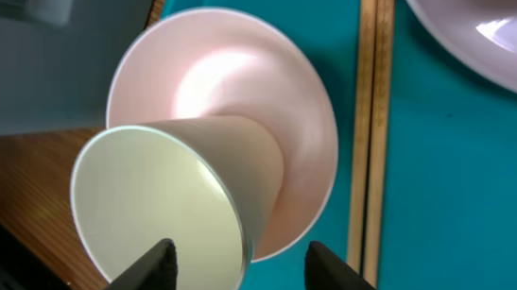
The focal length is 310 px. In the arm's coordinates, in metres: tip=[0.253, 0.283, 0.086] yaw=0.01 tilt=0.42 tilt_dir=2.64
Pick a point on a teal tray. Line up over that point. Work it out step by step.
Teal tray: pixel (463, 247)
Where the gripper would land: (249, 241)
Error right in the image ≈ 0.087 m
Error up in the image ≈ -0.031 m
Image right, in the arm's axes = (cos(yaw), sin(yaw)) = (cos(0.01), sin(0.01)) = (1.000, 0.010)
Image up, in the arm's axes = (-sin(yaw), cos(yaw)) = (-0.010, 1.000)
Move = error right * image right + error up * image up = 0.087 * (1.000, 0.010) + (-0.031) * (-0.010, 1.000) = (0.087, -0.030) m
Goal = tip + move = (0.253, 0.283) + (0.087, -0.030) = (0.340, 0.253) m
Length of the move = sqrt(0.087^2 + (-0.030)^2) = 0.092 m
Lined up before the move (within 0.02 m)? 0.092 >= 0.02, so no
